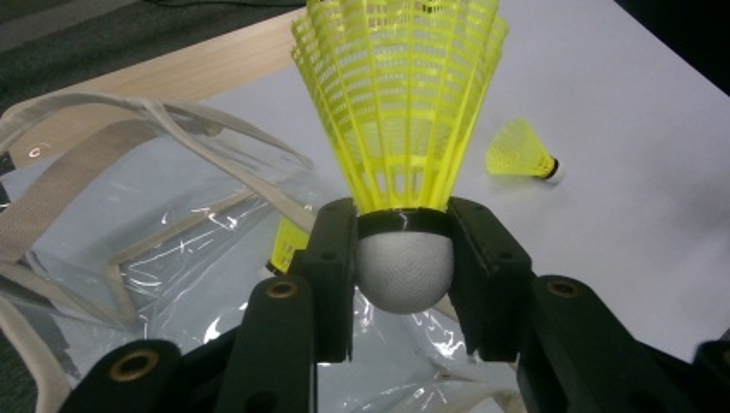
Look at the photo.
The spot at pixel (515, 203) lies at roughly 40.5 centimetres from the camera.
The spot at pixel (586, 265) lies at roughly 38.6 centimetres from the camera.
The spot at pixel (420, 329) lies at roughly 34.1 centimetres from the camera.
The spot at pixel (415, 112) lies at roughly 9.4 centimetres from the camera.
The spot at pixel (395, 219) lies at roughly 9.2 centimetres from the camera.
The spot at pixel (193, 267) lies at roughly 33.4 centimetres from the camera.
